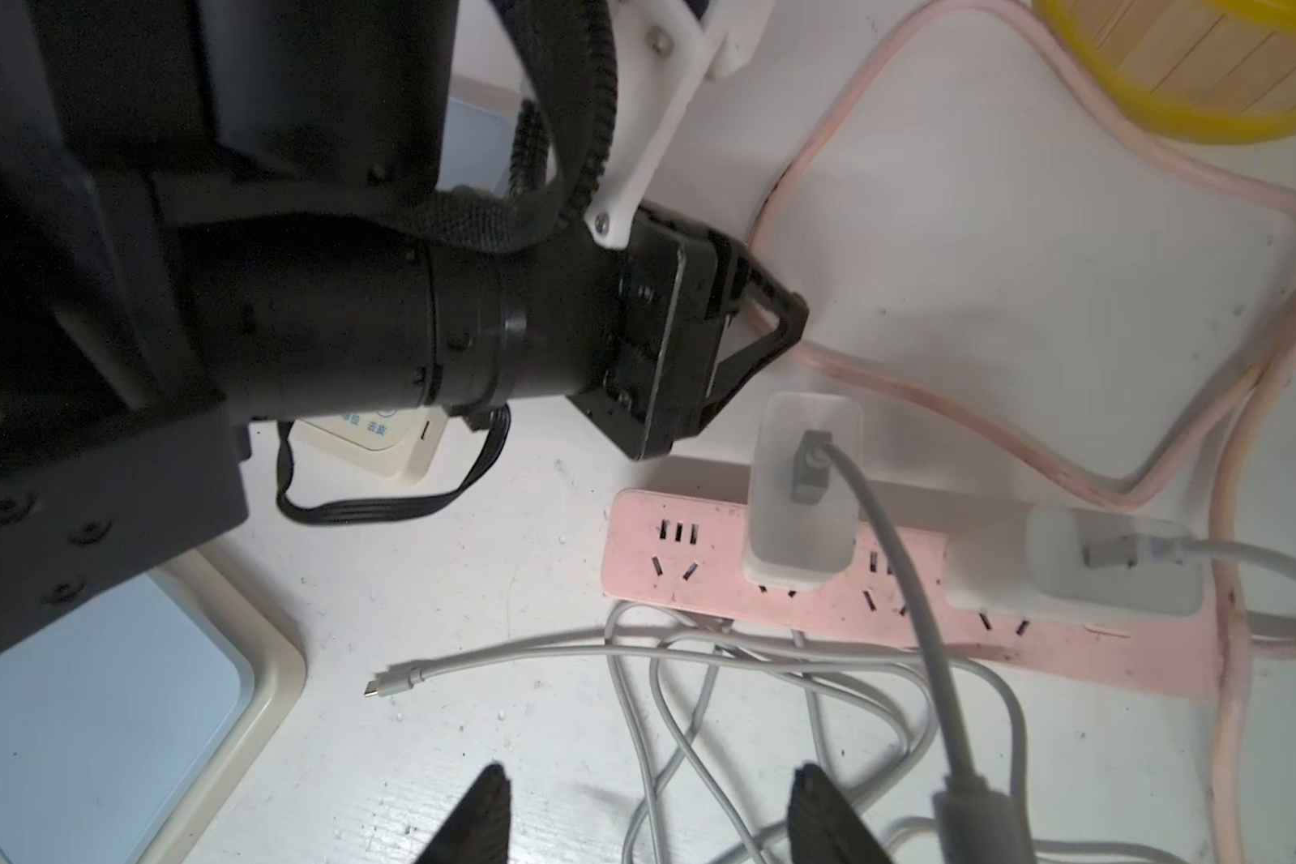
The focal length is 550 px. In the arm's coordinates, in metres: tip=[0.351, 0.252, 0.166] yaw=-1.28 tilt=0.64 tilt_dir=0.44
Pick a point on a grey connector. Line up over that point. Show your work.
Grey connector: at (809, 474)
Where the gripper would land: (688, 665)
Offset right in the image ≈ 0.041 m
Offset up in the image ≈ 0.065 m
Image right, in the arm's axes = (cos(yaw), sin(yaw)) = (cos(-1.28), sin(-1.28)) = (0.287, -0.958)
Image up, in the arm's axes = (-sin(yaw), cos(yaw)) = (0.958, 0.287)
Move = offset right · image right + offset up · image up = 0.041 · (0.287, -0.958) + 0.065 · (0.958, 0.287) = (0.074, -0.021) m
New position = tip + move = (0.351, 0.252) + (0.074, -0.021) = (0.425, 0.231) m
Distance to move = √(0.074² + (-0.021)²) = 0.077 m
Already lined up (within 0.02 m)? 0.077 ≥ 0.02, so no
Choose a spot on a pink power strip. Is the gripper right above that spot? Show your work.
Pink power strip: at (673, 538)
Where the gripper would land: (688, 665)
Offset right in the image ≈ -0.004 m
Offset up in the image ≈ 0.051 m
Image right, in the arm's axes = (cos(yaw), sin(yaw)) = (cos(-1.28), sin(-1.28)) = (0.287, -0.958)
Image up, in the arm's axes = (-sin(yaw), cos(yaw)) = (0.958, 0.287)
Move = offset right · image right + offset up · image up = -0.004 · (0.287, -0.958) + 0.051 · (0.958, 0.287) = (0.048, 0.018) m
New position = tip + move = (0.351, 0.252) + (0.048, 0.018) = (0.399, 0.270) m
Distance to move = √(0.048² + 0.018²) = 0.051 m
Lined up (within 0.02 m)? 0.051 ≥ 0.02, so no
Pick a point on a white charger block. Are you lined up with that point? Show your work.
White charger block: at (1014, 569)
Where the gripper would land: (688, 665)
Offset right in the image ≈ 0.104 m
Offset up in the image ≈ 0.039 m
Image right, in the arm's axes = (cos(yaw), sin(yaw)) = (cos(-1.28), sin(-1.28)) = (0.287, -0.958)
Image up, in the arm's axes = (-sin(yaw), cos(yaw)) = (0.958, 0.287)
Move = offset right · image right + offset up · image up = 0.104 · (0.287, -0.958) + 0.039 · (0.958, 0.287) = (0.067, -0.088) m
New position = tip + move = (0.351, 0.252) + (0.067, -0.088) = (0.418, 0.164) m
Distance to move = √(0.067² + (-0.088)²) = 0.111 m
Lined up (within 0.02 m)? 0.111 ≥ 0.02, so no
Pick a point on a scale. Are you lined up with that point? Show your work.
Scale: at (90, 744)
Where the gripper would land: (688, 665)
Offset right in the image ≈ -0.260 m
Offset up in the image ≈ -0.032 m
Image right, in the arm's axes = (cos(yaw), sin(yaw)) = (cos(-1.28), sin(-1.28)) = (0.287, -0.958)
Image up, in the arm's axes = (-sin(yaw), cos(yaw)) = (0.958, 0.287)
Move = offset right · image right + offset up · image up = -0.260 · (0.287, -0.958) + (-0.032) · (0.958, 0.287) = (-0.105, 0.240) m
New position = tip + move = (0.351, 0.252) + (-0.105, 0.240) = (0.246, 0.492) m
Distance to move = √((-0.105)² + 0.240²) = 0.262 m
Lined up (within 0.02 m)? 0.262 ≥ 0.02, so no
